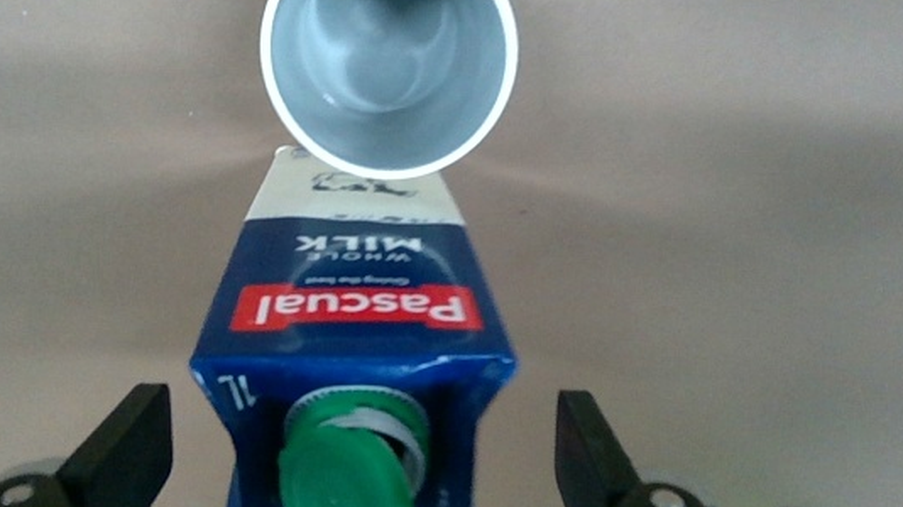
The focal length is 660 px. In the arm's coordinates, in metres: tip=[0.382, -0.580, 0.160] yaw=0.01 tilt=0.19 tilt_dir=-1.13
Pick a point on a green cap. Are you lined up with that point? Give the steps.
Green cap: pixel (345, 484)
Spot straight below the gripper: (364, 425)
Gap right in the image ~ -0.005 m
Gap up in the image ~ 0.012 m (measured parallel to the ground, though from here the point appears below the landing spot)
Image right, in the arm's axes = (cos(yaw), sin(yaw)) = (cos(0.01), sin(0.01)) = (1.000, 0.010)
Image up, in the arm's axes = (-sin(yaw), cos(yaw)) = (-0.010, 1.000)
Move = gap right * image right + gap up * image up = -0.005 * (1.000, 0.010) + 0.012 * (-0.010, 1.000) = (-0.005, 0.012) m
Target = tip + move = (0.382, -0.580) + (-0.005, 0.012) = (0.377, -0.568) m
Length of the move = sqrt((-0.005)**2 + 0.012**2) = 0.013 m
Lined up (within 0.02 m)? 0.013 < 0.02, so yes
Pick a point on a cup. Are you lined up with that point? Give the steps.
Cup: pixel (388, 19)
Spot straight below the gripper: (364, 425)
Gap right in the image ~ 0.017 m
Gap up in the image ~ 0.096 m
Image right, in the arm's axes = (cos(yaw), sin(yaw)) = (cos(0.01), sin(0.01)) = (1.000, 0.010)
Image up, in the arm's axes = (-sin(yaw), cos(yaw)) = (-0.010, 1.000)
Move = gap right * image right + gap up * image up = 0.017 * (1.000, 0.010) + 0.096 * (-0.010, 1.000) = (0.016, 0.096) m
Target = tip + move = (0.382, -0.580) + (0.016, 0.096) = (0.398, -0.484) m
Length of the move = sqrt(0.016**2 + 0.096**2) = 0.097 m
Lined up (within 0.02 m)? 0.097 >= 0.02, so no
